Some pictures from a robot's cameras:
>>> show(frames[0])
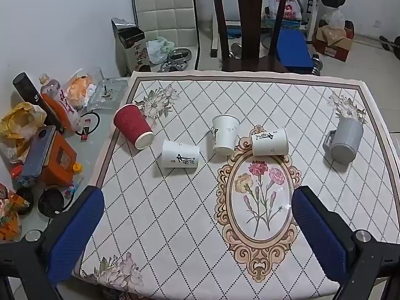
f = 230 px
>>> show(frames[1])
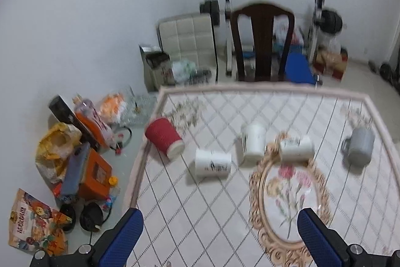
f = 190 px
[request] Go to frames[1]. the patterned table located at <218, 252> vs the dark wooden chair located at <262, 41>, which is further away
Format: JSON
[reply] {"estimate": "dark wooden chair"}
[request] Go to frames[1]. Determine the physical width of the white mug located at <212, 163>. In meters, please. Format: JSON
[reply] {"estimate_m": 0.087}
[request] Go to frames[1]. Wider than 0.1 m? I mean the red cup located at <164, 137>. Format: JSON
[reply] {"estimate": false}
